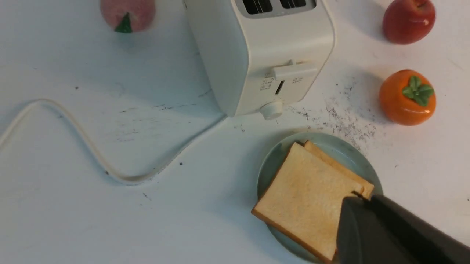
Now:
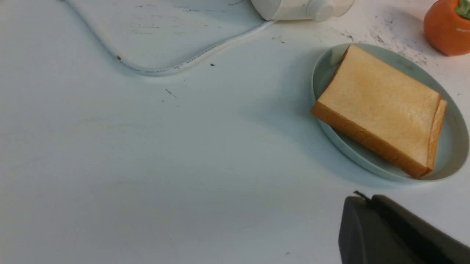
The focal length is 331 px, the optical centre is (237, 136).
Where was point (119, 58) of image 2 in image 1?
[107, 172]
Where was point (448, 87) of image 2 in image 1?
[388, 159]
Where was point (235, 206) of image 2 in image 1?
out of view
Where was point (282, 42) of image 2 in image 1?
[242, 131]
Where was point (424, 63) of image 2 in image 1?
[372, 134]
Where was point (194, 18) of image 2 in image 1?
[168, 116]
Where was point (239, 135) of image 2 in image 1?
[195, 230]
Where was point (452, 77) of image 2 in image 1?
[396, 146]
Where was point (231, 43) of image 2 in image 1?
[197, 139]
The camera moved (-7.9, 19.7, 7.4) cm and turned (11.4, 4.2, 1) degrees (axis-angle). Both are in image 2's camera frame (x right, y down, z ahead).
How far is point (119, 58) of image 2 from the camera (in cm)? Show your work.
In image 1: (107, 172)
Lens distortion: small
With the camera's turn undone = (107, 172) rotated by (-11.4, -4.2, -1) degrees = (73, 246)
Shift in y = 246 - 58 = 188 px
Pixels from centre = 246 - 136 = 110 px
Depth = (focal length · move down - pixels from centre · move ahead) / shift = (331 · 19.7 - 110 · 7.4) / 188 = (6520.7 - 814) / 188 = 5706.7 / 188 = 30.4 cm
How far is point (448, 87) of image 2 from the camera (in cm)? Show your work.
In image 1: (388, 159)
Lens distortion: small
With the camera's turn undone = (388, 159) rotated by (-11.4, -4.2, -1) degrees = (365, 223)
Shift in y = 223 - 87 = 136 px
Pixels from centre = 223 - 136 = 87 px
Depth = (focal length · move down - pixels from centre · move ahead) / shift = (331 · 19.7 - 87 · 7.4) / 136 = (6520.7 - 643.8) / 136 = 5876.9 / 136 = 43.2 cm
